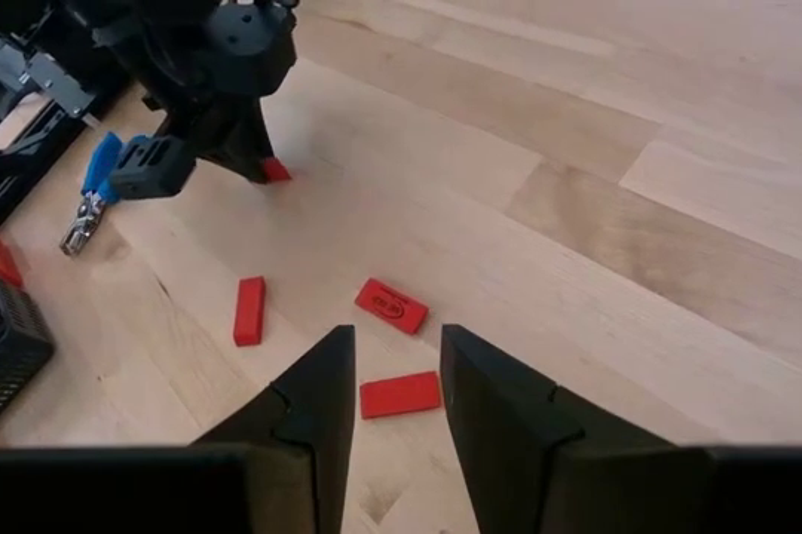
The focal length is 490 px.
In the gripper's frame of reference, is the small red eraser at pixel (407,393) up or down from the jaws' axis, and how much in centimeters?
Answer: down 11.0 cm
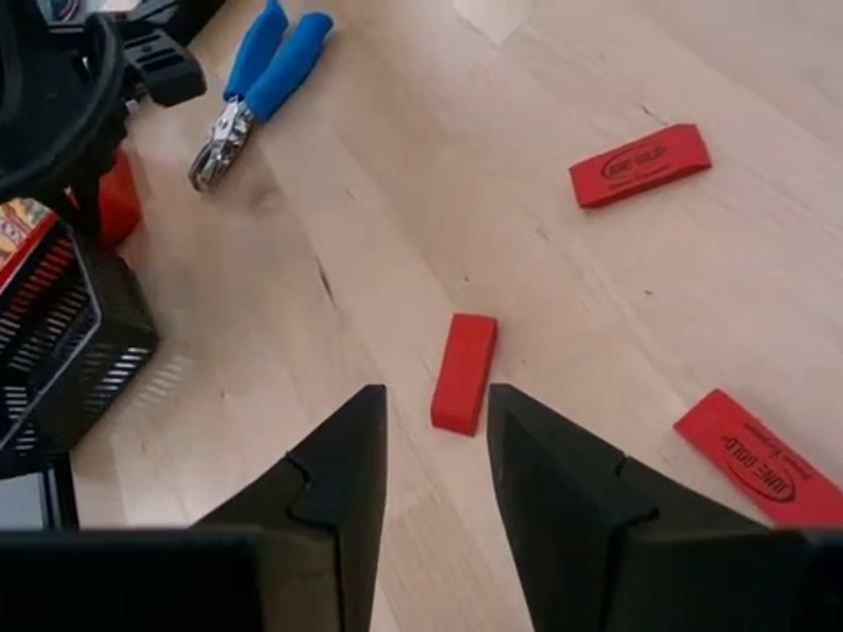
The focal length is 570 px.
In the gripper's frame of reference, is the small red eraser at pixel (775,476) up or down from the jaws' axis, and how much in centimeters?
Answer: down 5.2 cm
